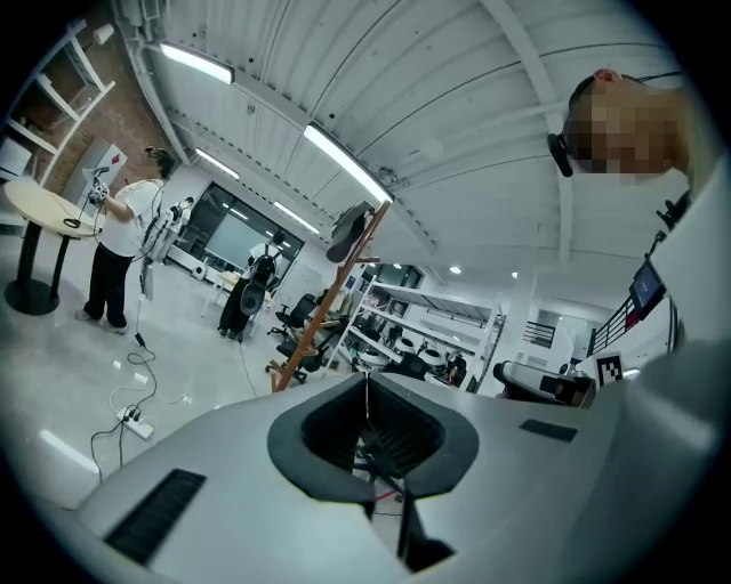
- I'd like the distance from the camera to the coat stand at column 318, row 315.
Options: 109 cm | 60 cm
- 60 cm
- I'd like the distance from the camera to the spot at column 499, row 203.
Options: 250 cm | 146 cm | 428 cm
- 146 cm
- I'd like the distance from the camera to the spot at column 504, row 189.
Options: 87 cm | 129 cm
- 129 cm
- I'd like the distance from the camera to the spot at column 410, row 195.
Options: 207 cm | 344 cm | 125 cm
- 207 cm
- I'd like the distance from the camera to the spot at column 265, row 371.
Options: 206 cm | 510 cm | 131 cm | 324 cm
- 206 cm
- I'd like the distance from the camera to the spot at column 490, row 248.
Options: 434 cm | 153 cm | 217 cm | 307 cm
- 217 cm
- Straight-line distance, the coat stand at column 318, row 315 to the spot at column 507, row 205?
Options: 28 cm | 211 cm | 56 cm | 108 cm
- 211 cm
